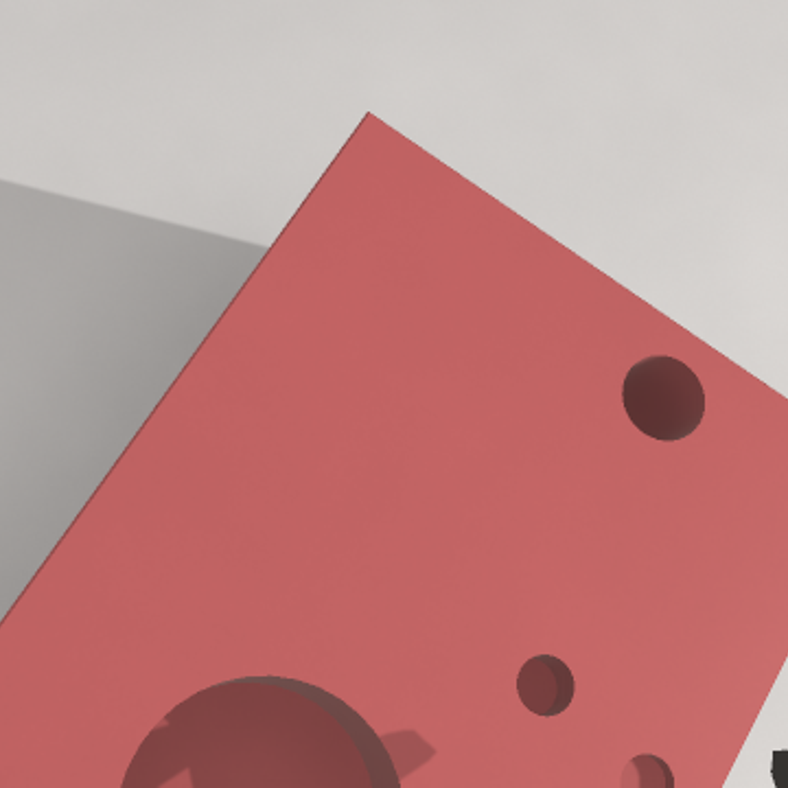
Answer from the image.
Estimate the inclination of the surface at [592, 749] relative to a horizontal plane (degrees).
0°
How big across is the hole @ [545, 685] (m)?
0.01 metres
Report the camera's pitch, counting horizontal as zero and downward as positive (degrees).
70°
